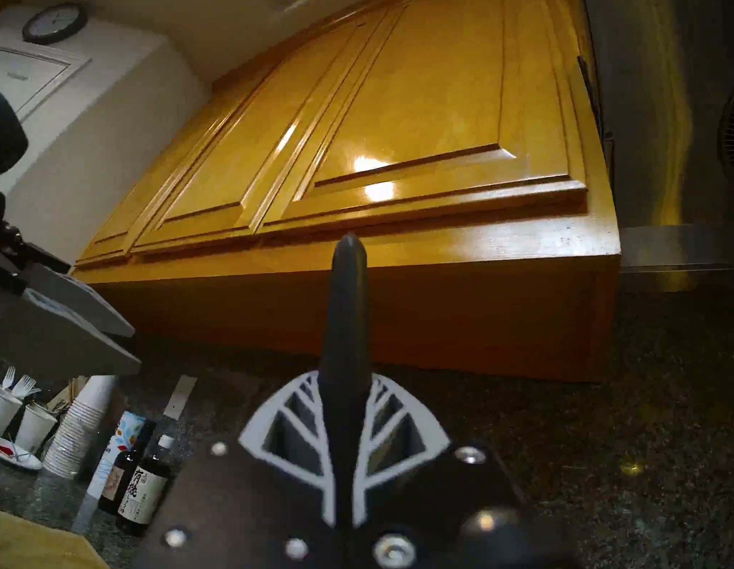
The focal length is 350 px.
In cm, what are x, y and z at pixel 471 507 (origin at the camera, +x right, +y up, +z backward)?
(2.0, -4.1, -6.1)

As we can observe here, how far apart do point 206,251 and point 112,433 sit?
0.612 meters

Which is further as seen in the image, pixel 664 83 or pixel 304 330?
pixel 304 330

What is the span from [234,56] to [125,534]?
1617 mm

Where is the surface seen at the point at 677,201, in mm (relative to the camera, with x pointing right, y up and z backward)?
(419, 110, -418)

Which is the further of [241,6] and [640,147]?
[241,6]

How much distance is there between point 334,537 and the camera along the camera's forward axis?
5.6 cm

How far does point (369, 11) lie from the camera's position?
996 mm

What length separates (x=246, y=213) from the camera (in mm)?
540

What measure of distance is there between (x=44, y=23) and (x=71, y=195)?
0.923m

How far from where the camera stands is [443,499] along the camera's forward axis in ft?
0.209

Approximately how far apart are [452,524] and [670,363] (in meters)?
0.540

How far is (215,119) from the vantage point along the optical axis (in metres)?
1.077

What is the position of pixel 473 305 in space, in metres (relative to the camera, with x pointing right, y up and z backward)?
(0.118, -0.023, -0.386)

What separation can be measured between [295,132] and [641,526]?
0.796 metres

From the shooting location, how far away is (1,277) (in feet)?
0.312

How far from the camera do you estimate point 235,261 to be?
516 mm

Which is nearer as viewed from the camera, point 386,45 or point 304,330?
point 304,330

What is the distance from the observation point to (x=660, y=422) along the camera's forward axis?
15.39 inches

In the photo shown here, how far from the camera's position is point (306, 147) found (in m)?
0.580

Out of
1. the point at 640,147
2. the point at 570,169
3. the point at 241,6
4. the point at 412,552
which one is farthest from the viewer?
the point at 241,6

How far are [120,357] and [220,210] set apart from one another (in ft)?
1.675

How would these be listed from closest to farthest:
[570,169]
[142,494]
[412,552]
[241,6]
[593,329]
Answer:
[412,552] → [570,169] → [593,329] → [142,494] → [241,6]
